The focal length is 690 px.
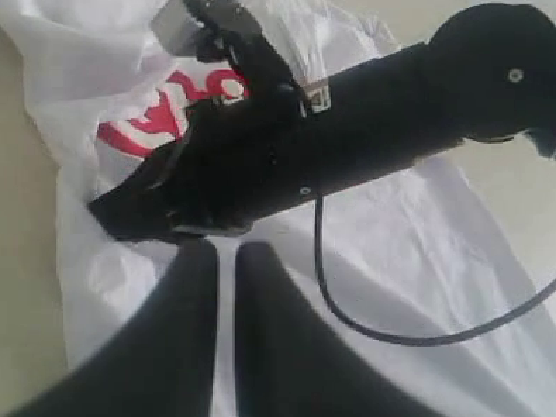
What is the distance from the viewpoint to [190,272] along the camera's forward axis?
10.1 centimetres

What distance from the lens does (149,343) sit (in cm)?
8.2

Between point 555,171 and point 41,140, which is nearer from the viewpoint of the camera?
point 41,140

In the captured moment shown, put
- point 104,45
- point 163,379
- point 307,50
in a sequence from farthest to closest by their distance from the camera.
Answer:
point 307,50, point 104,45, point 163,379

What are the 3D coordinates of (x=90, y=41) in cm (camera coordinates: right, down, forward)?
(-11.9, -10.6, 42.8)

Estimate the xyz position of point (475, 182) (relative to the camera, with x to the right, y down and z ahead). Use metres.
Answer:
(0.191, -0.026, 0.686)

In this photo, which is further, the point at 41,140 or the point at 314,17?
the point at 314,17

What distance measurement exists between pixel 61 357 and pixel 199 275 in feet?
0.940

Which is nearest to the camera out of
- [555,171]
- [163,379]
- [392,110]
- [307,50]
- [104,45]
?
[163,379]

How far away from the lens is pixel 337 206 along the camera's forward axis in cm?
54.4

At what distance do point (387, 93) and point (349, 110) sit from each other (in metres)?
0.018

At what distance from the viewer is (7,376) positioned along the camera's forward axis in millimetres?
342

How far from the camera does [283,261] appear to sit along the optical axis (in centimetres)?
48.4

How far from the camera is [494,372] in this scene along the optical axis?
1.809 feet

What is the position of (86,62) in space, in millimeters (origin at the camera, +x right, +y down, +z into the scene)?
(-122, -92, 429)

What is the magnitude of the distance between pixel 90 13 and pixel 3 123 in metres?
0.116

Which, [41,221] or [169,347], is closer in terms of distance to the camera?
[169,347]

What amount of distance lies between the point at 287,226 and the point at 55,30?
0.208 meters

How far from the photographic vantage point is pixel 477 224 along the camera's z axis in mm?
637

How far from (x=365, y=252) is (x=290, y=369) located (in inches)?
18.39

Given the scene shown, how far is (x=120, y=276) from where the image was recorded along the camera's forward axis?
1.275 feet

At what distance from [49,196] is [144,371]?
35.0cm

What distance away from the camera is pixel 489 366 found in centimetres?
55.1
